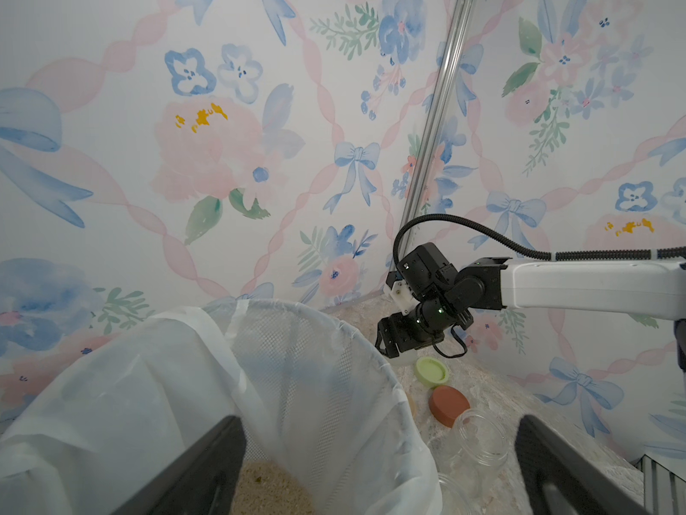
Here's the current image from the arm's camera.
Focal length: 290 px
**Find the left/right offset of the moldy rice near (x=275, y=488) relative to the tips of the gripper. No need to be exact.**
13cm left

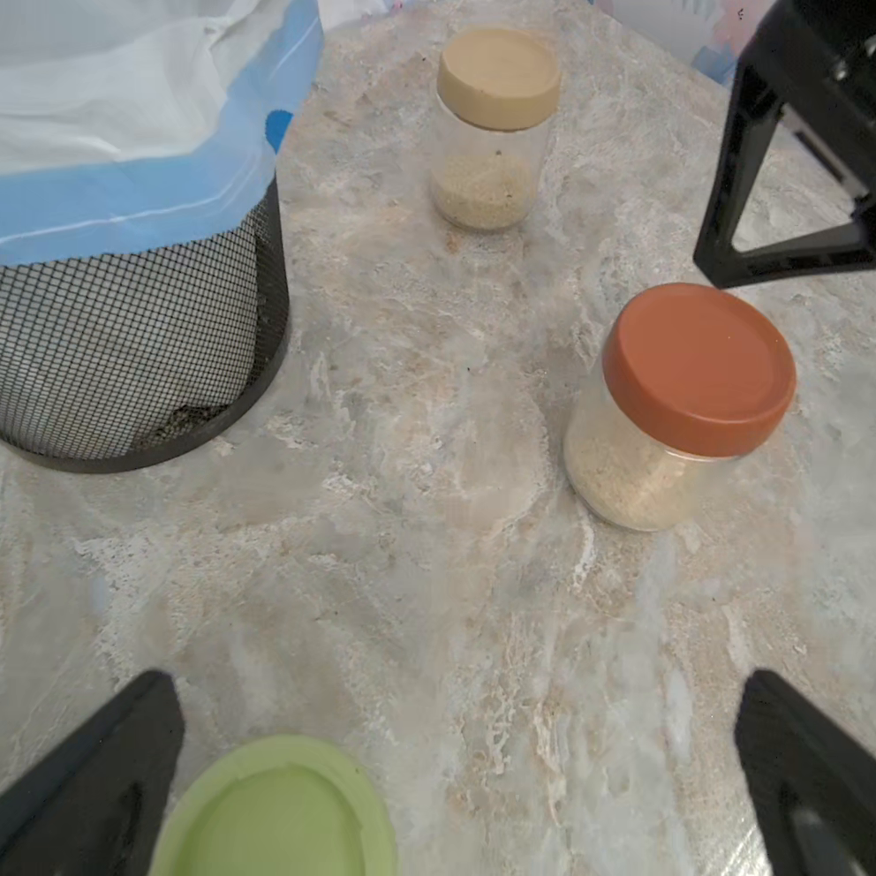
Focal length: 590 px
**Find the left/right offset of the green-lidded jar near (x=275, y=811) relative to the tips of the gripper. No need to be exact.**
6cm left

